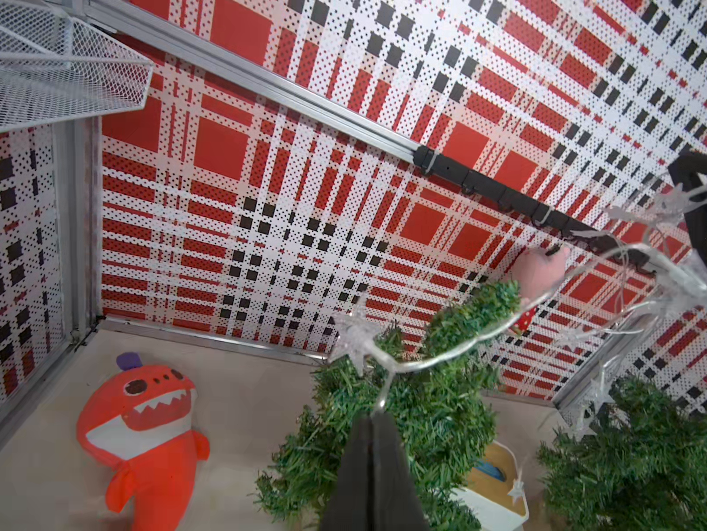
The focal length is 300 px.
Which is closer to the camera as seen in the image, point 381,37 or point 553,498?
point 381,37

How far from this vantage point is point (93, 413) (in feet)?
1.18

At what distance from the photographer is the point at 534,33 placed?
42.0 centimetres

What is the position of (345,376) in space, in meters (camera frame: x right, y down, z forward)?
(-0.006, 0.089, 0.258)

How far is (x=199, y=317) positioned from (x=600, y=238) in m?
0.83

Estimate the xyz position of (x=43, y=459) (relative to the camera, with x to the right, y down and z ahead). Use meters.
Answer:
(-0.370, 0.217, 0.381)

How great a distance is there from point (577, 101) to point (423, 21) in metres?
0.29

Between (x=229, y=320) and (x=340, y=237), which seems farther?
(x=229, y=320)

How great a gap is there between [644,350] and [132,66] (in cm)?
115.7

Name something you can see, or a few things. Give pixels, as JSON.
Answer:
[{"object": "string light", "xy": [446, 355]}]

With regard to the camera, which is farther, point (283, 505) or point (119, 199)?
point (119, 199)

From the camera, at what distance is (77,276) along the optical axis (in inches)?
19.88

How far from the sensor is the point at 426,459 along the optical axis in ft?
0.95

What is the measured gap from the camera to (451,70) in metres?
0.43

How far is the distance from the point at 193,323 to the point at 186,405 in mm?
246

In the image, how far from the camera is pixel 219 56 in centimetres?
37.9

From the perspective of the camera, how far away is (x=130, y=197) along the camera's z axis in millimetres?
485

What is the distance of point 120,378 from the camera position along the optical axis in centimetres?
39.7
